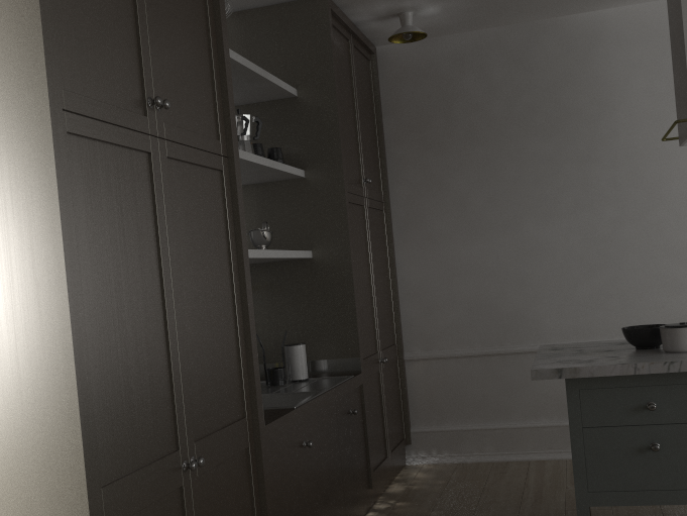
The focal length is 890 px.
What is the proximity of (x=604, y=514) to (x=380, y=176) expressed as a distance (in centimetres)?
219

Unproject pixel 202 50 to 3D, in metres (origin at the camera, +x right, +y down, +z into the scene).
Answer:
(-0.42, -0.61, 2.66)

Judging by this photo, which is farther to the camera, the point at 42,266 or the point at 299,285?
the point at 299,285

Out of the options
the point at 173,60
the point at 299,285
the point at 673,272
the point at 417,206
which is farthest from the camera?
the point at 417,206

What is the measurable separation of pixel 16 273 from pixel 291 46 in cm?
260

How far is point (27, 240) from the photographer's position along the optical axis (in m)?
1.79

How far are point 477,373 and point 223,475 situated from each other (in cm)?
272

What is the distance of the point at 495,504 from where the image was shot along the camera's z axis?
4.04m

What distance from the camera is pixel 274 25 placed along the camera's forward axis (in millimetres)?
4170

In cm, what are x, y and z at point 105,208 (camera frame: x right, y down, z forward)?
(-54, -11, 201)

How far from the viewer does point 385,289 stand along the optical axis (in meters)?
4.91

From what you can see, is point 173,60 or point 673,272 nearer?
point 173,60

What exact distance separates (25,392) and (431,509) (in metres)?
2.63

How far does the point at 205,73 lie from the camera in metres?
2.67

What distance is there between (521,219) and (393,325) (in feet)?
2.98

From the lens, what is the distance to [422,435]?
504cm

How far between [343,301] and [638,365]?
152cm

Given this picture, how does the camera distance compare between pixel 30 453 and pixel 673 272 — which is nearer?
pixel 30 453

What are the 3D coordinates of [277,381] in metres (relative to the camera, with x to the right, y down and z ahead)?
(-0.28, 0.53, 3.81)

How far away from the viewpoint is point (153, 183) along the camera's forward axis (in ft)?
7.35

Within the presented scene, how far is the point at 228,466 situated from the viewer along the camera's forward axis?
2537 millimetres

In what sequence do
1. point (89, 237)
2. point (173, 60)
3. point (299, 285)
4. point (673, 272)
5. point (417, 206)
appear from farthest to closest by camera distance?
point (417, 206), point (673, 272), point (299, 285), point (173, 60), point (89, 237)

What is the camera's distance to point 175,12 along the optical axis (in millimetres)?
2497
